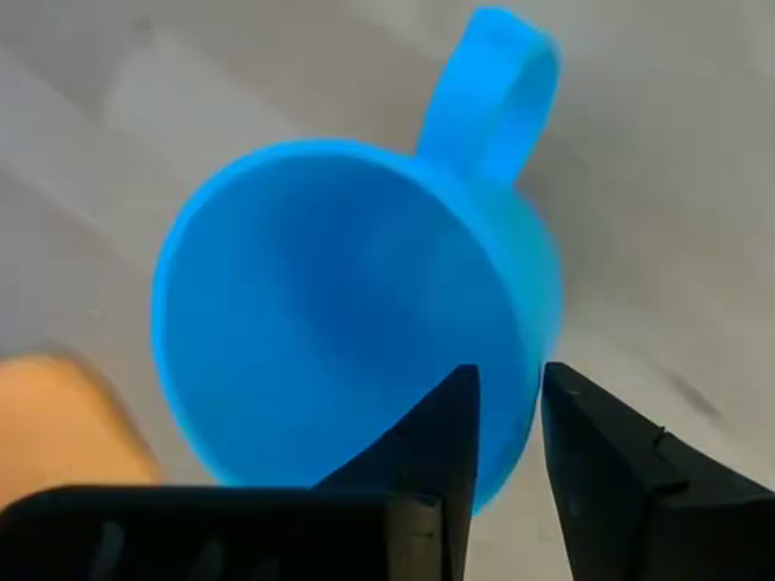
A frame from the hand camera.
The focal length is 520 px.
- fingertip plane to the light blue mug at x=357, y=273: 5.4 cm
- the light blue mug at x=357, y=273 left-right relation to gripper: Left
